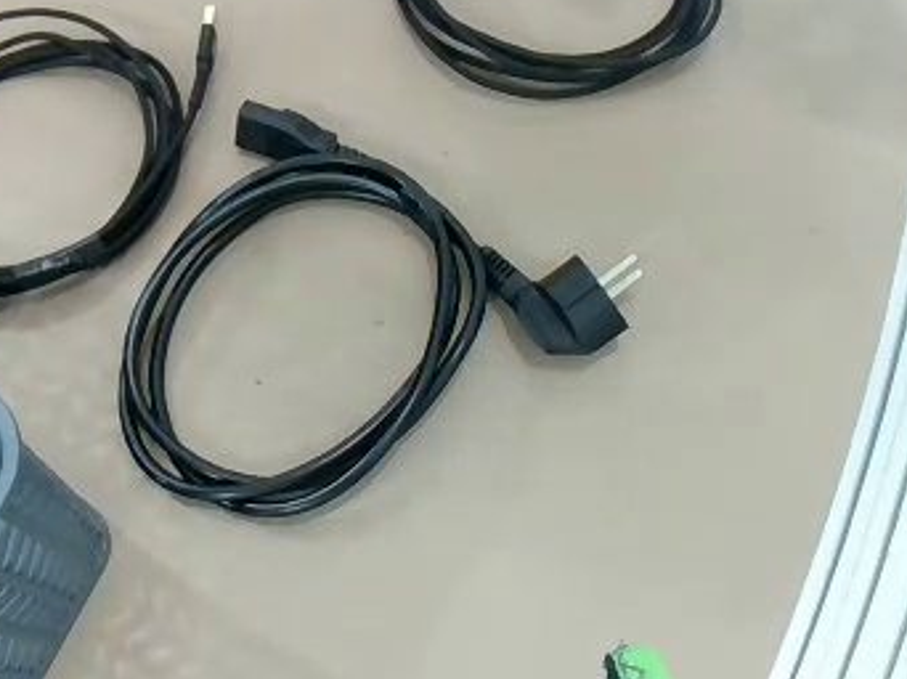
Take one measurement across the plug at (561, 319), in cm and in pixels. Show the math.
True size ~ 3.6 cm
Endpoints: (560, 354), (563, 264)
Apparent size = sqrt((563 - 560)**2 + (354 - 264)**2) = 90 px
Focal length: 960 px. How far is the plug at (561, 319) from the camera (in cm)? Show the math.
Depth = focal length * true size / apparent size = 960 * 3.6 / 90 = 38.4 cm
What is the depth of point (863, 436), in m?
0.519
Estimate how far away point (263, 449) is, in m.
0.389
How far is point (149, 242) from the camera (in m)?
0.422
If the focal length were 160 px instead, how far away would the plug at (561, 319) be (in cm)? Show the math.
Depth = focal length * true size / apparent size = 160 * 3.6 / 90 = 6.4 cm
